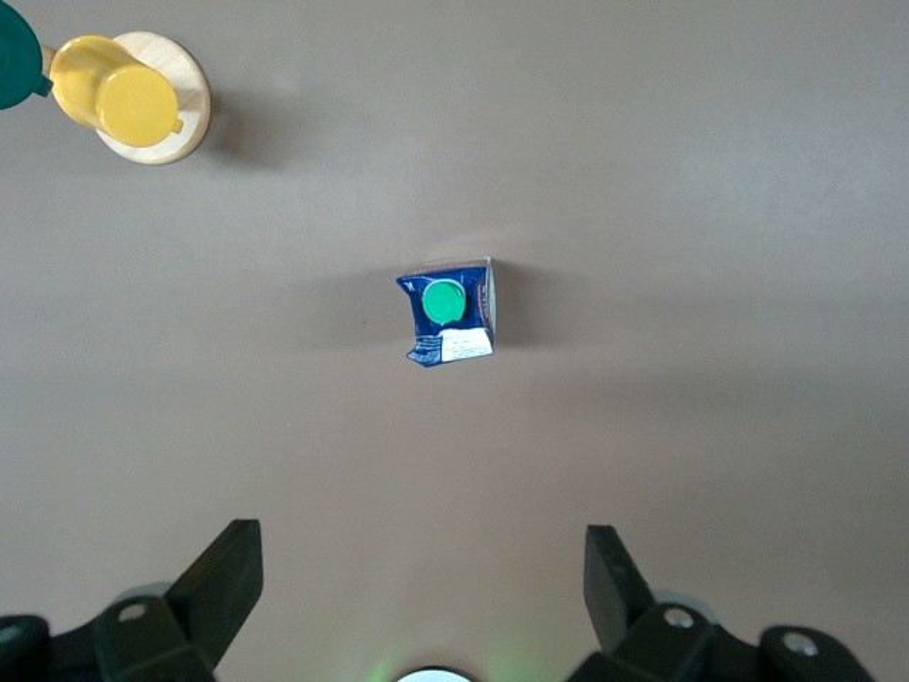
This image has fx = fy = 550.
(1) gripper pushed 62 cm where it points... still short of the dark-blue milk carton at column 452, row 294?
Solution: No.
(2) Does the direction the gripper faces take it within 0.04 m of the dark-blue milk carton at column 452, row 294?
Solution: No.
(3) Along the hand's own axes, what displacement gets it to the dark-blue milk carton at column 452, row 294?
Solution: 0.5 cm to the right / 7.9 cm up / 25.2 cm forward.
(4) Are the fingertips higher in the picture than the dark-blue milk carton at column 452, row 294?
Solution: No.
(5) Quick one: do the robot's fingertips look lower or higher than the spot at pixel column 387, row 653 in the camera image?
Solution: Higher.
